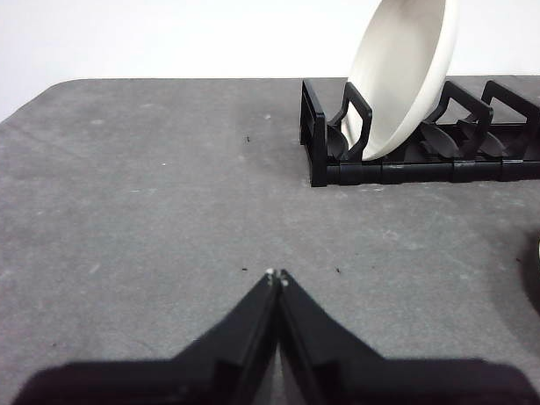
| lens-to-cream-white plate at pixel <406, 70> distance | 416 mm |
| depth difference (the plate rack at pixel <412, 163> farther than the spot at <335, 324>) | 326 mm |
| dist the cream-white plate at pixel <406, 70> to the plate rack at pixel <412, 163> | 97 mm |
| 3D dist the spot at <335, 324> to the spot at <519, 111> | 430 mm |
| the spot at <90, 225> depth (from camera) | 358 mm |
